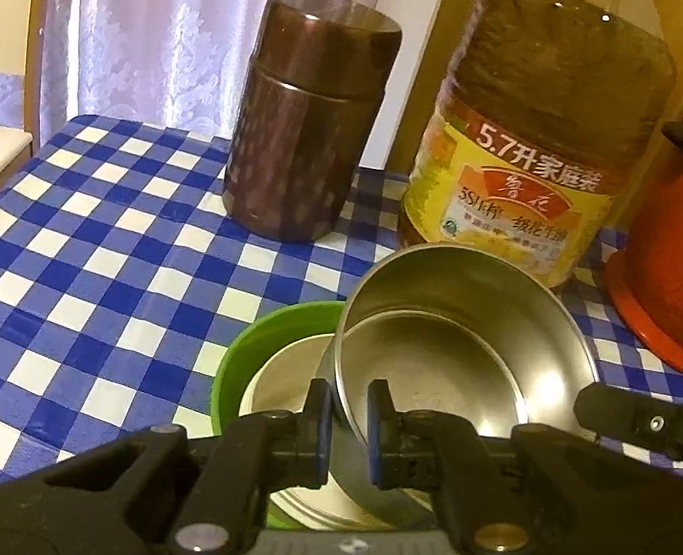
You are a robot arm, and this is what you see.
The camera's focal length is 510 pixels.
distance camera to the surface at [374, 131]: 531 mm.
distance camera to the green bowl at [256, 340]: 254 mm.
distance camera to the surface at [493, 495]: 72 mm.
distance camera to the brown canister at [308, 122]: 374 mm.
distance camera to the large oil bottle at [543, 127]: 310 mm.
